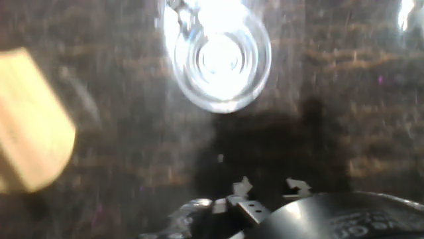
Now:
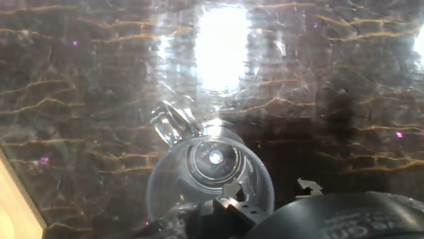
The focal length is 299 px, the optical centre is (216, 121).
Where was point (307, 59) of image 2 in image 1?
out of view
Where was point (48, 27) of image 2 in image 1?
out of view
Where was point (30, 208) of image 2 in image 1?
[63, 113]
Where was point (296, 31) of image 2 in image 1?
out of view
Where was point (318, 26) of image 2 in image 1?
out of view
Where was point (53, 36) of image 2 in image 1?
out of view
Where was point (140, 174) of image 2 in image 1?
[157, 81]
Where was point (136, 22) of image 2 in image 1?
out of view
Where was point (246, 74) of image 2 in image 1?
out of view
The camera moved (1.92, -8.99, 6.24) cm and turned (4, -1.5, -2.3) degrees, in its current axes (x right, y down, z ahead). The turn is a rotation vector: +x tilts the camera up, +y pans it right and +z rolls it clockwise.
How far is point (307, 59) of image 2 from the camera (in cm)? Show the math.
In image 1: out of view, so can't triangulate
Depth by eye ≈ 32.7 cm
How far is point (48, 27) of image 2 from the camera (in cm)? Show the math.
In image 1: out of view, so can't triangulate
Depth by eye ≈ 33.1 cm
